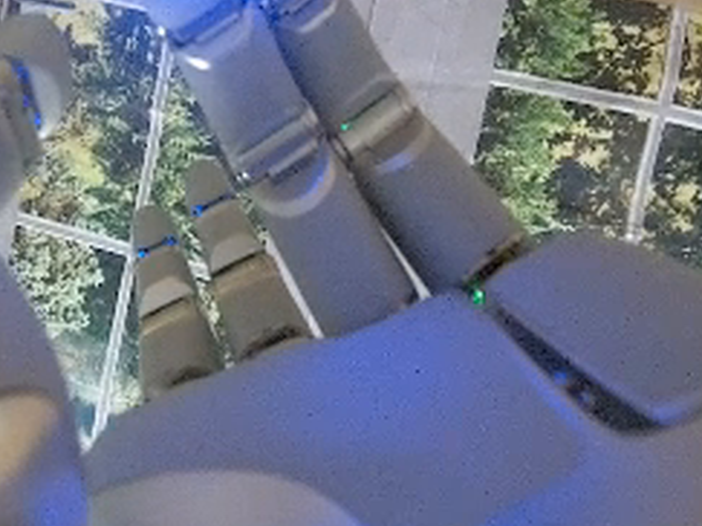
How much distance separates the camera from point 481,39? Give it in inches. About 19.8in
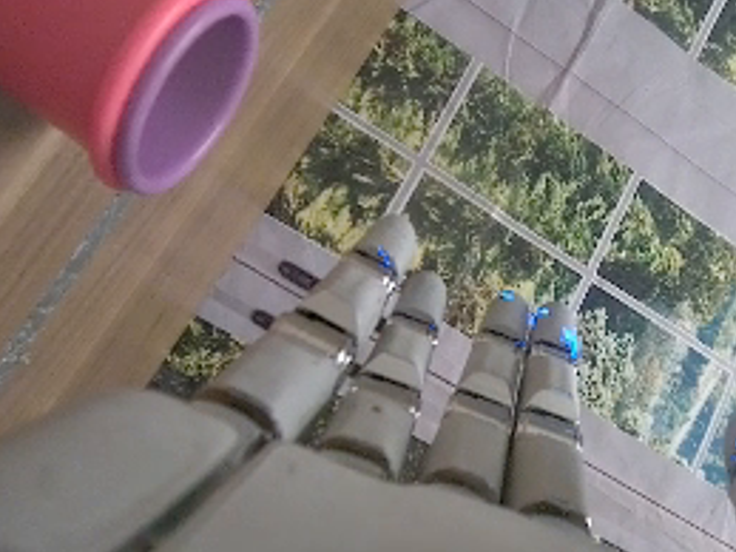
How much distance separates the camera from point 689,342? Give it in inches. About 23.9in
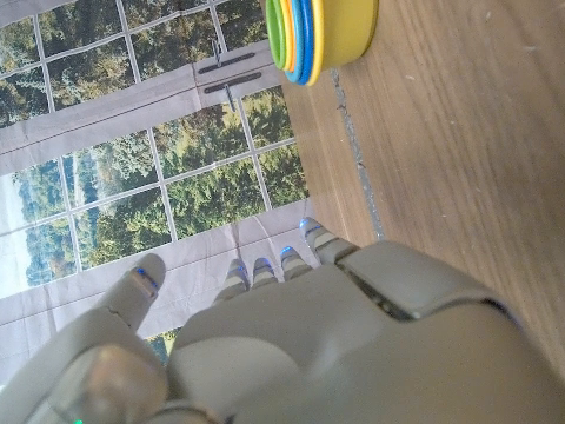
How much distance separates the camera from point 462,199? Give it in inches. About 6.2in
